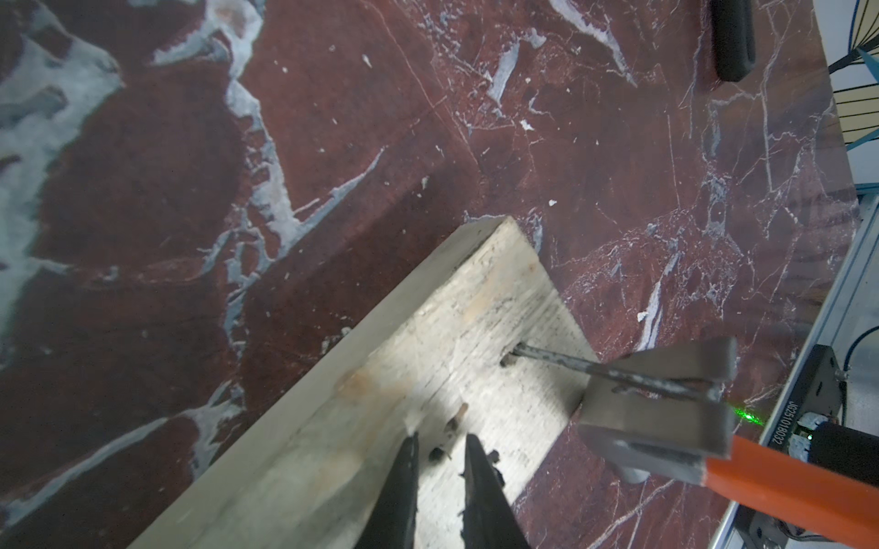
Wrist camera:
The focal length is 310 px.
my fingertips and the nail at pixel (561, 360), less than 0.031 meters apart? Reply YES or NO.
NO
